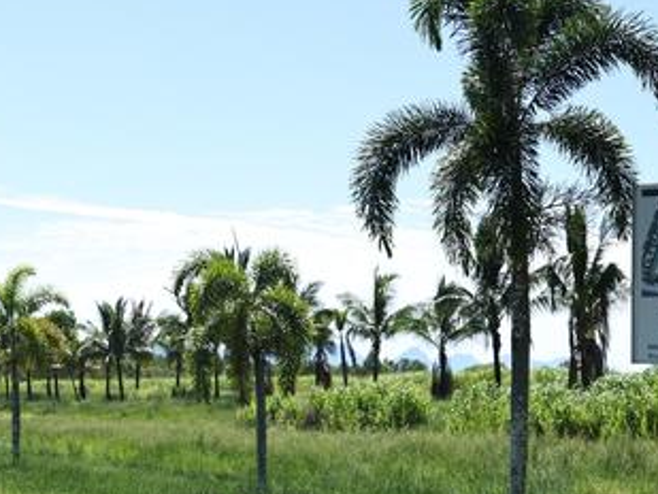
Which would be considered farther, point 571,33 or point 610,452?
point 610,452

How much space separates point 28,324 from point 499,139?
21.0 metres

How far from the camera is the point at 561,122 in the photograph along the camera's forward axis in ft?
59.0

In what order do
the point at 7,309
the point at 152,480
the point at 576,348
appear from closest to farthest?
the point at 152,480 → the point at 7,309 → the point at 576,348

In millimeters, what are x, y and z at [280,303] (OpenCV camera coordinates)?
(-1018, 1174, 23433)

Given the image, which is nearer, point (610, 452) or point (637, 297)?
point (637, 297)

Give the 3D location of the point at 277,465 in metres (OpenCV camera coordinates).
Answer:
(-1.23, 5.24, 26.98)

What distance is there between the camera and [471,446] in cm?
2794

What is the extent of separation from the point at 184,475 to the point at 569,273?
29040mm

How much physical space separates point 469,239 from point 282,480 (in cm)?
837

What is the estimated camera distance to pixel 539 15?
59.1 ft

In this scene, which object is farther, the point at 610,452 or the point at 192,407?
the point at 192,407

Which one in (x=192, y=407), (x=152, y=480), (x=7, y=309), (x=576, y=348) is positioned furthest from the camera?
(x=192, y=407)

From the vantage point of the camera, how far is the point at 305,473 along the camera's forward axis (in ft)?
82.0

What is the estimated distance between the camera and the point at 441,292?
68507mm

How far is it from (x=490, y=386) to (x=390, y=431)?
5.14m

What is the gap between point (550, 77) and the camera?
1800 centimetres

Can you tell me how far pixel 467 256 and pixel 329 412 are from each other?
2836cm

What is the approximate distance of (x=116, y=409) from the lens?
2807 inches

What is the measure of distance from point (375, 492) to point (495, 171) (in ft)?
21.7

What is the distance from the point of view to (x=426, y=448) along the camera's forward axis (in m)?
27.8

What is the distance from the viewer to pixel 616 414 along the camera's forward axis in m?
30.3

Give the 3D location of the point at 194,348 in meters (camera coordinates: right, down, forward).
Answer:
(-2.90, 2.18, 24.30)
